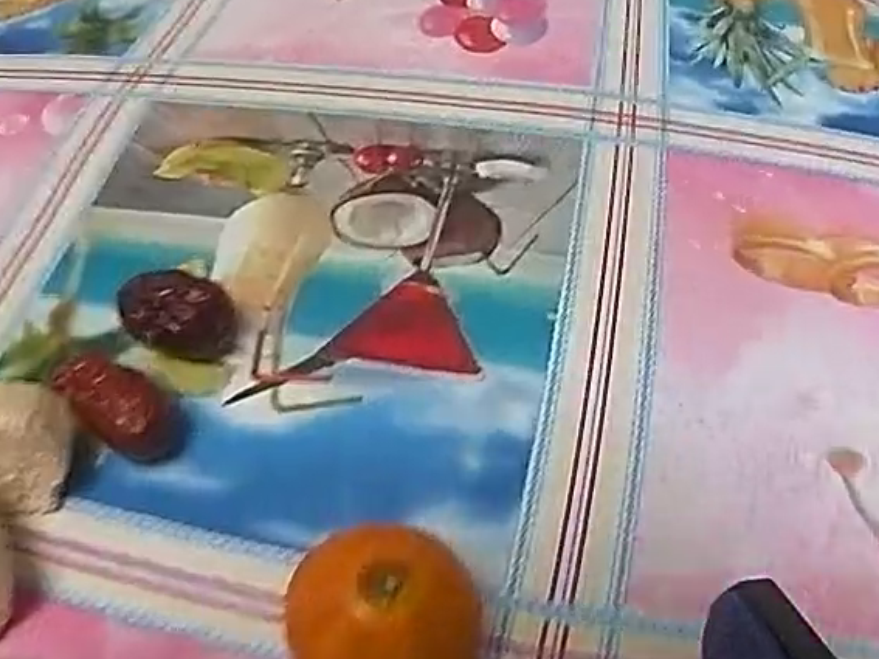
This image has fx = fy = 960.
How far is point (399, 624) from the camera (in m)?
0.138
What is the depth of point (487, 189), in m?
0.234
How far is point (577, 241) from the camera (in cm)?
21.9
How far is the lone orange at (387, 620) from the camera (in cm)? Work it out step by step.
Physical size ≈ 3.2 cm
Edges: (282, 620), (486, 620)
Size in the image = 486 − 282 = 204 px
Depth = focal length × physical size ÷ size in the image = 960 × 3.2 ÷ 204 = 15.1 cm
